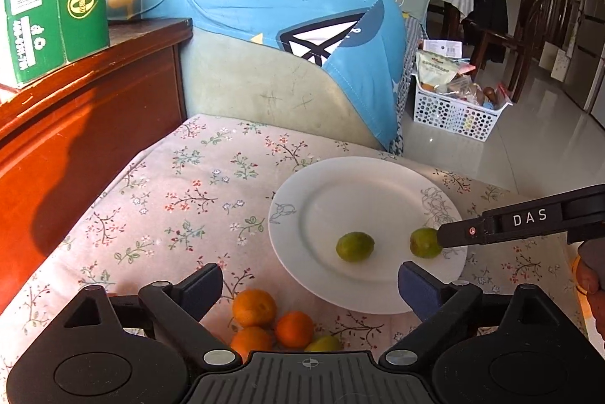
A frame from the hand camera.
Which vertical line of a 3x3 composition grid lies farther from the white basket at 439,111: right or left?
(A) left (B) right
A
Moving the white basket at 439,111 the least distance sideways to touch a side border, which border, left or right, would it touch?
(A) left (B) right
B
